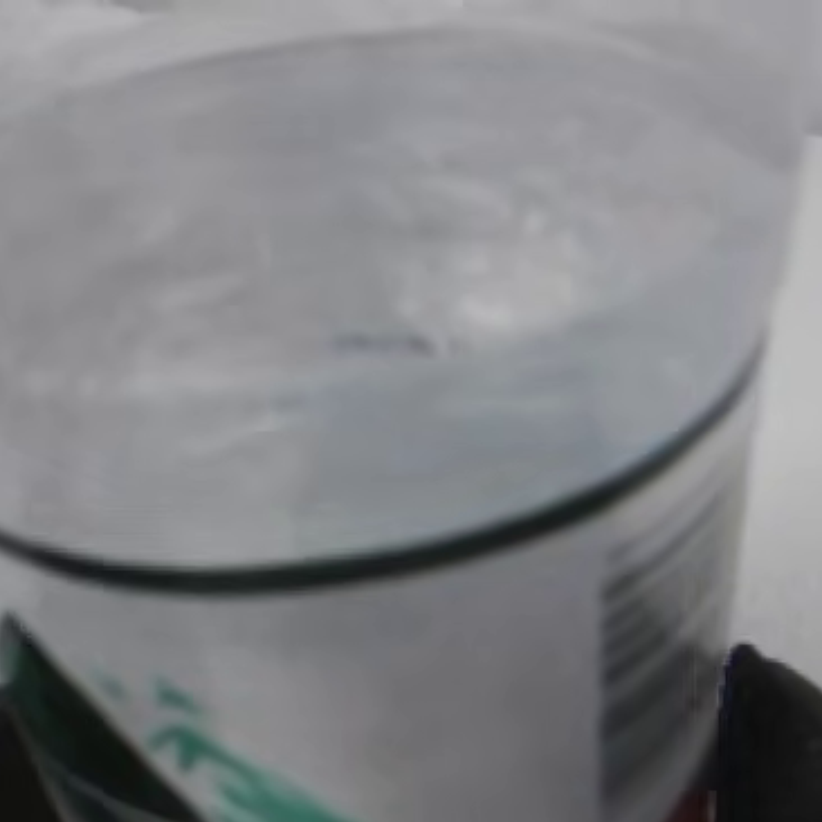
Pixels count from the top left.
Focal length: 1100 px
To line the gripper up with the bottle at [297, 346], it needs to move 2.2 cm to the left.
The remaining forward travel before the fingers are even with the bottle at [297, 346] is 21.1 cm.
